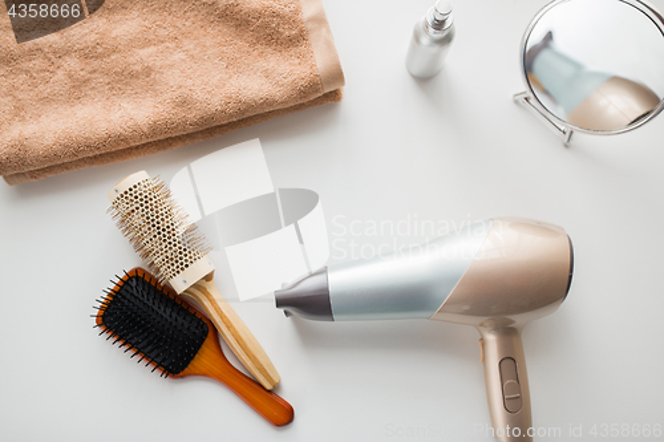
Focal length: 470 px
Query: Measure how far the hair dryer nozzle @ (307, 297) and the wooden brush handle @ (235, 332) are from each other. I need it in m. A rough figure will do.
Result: approx. 0.08 m
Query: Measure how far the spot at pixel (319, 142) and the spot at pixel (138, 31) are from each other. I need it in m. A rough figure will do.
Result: approx. 0.21 m
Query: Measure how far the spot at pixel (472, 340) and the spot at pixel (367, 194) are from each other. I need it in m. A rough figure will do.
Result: approx. 0.18 m
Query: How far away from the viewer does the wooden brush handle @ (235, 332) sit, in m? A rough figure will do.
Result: approx. 0.44 m
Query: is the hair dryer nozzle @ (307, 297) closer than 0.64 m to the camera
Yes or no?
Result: yes
